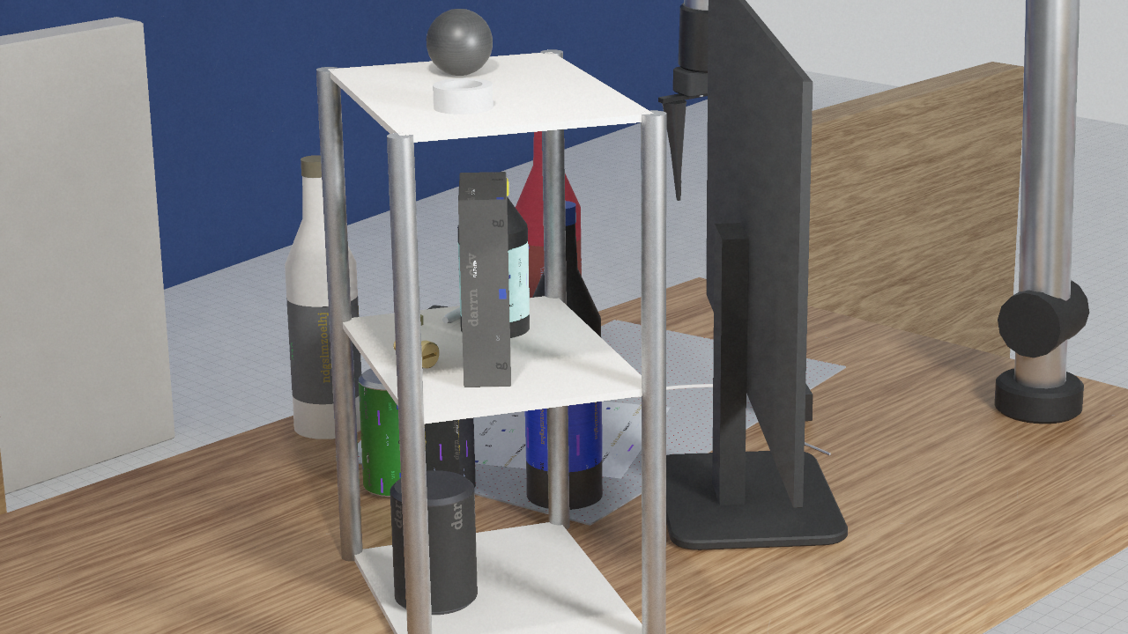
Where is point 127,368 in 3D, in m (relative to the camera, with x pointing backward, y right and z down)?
(-4.205, -0.867, 0.102)

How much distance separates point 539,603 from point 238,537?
1.099 ft

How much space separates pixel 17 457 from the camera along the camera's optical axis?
13.328 feet

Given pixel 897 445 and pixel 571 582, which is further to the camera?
pixel 897 445

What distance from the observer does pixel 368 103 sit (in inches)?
67.47

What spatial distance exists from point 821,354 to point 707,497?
47.9 centimetres

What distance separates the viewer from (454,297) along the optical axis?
520.3 centimetres

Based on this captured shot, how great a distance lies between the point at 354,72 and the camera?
6.005 ft

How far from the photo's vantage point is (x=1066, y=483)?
7.001 ft

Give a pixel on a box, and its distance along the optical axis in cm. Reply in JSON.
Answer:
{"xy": [485, 279], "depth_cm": 171.4}

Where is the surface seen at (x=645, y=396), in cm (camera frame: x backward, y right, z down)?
(-173.3, 6.7, 6.5)

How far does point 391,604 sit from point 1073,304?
0.850 meters

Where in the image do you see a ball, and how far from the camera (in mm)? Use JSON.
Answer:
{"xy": [459, 41], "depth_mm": 1777}

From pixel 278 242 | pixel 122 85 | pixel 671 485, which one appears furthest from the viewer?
pixel 278 242

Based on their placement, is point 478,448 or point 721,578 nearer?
point 721,578

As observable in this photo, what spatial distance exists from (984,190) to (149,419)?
67.89 inches

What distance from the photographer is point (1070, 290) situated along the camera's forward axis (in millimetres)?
2277

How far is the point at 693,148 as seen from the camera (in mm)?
6609

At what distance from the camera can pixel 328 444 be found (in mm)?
2264
